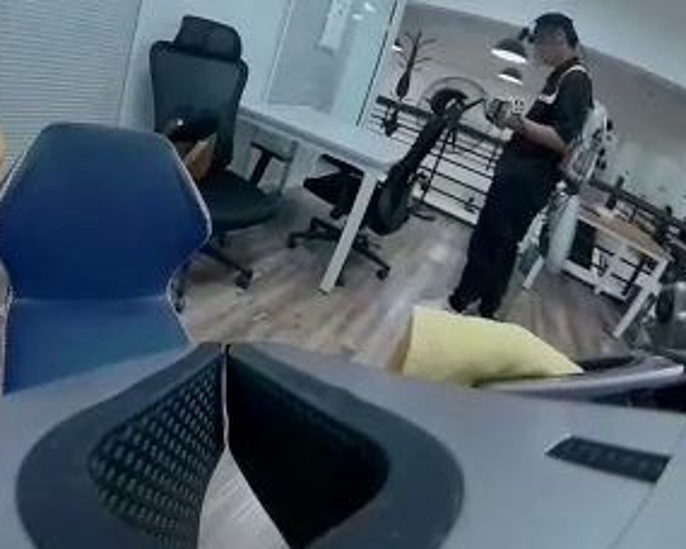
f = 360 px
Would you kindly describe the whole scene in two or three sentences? This looks like an office with a wood-look floor, white-topped tables, a blue chair and black office chairs. A person in dark clothes and a cap stands towards the right, carrying a light-coloured bag on their back and looking down at something in their hands. A pale yellow, cloth-like item lies in front of them, and dark gripper jaws are visible at the bottom of the view.
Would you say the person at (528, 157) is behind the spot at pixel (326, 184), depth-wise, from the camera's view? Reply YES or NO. NO
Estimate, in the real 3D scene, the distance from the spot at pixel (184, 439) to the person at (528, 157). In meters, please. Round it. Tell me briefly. Just about 1.9 m.
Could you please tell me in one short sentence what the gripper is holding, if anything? The gripper does not appear to be holding any object.
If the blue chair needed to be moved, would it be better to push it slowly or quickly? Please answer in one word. Slowly
